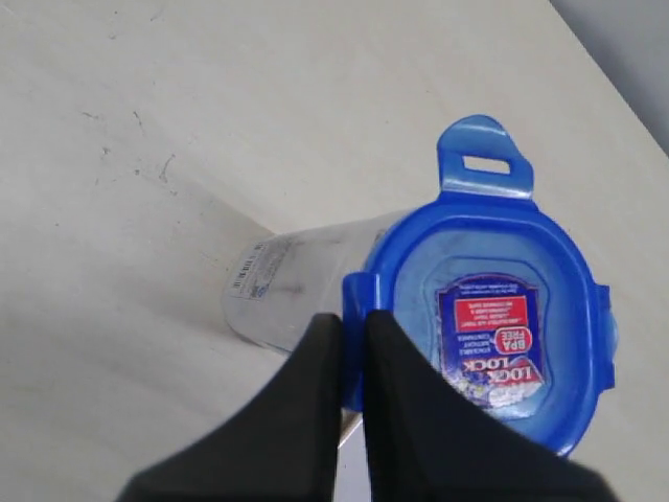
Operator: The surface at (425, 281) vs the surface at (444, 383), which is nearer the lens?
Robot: surface at (444, 383)
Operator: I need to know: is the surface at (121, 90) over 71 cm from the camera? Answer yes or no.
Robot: No
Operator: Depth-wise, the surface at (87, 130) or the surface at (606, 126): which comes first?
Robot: surface at (87, 130)
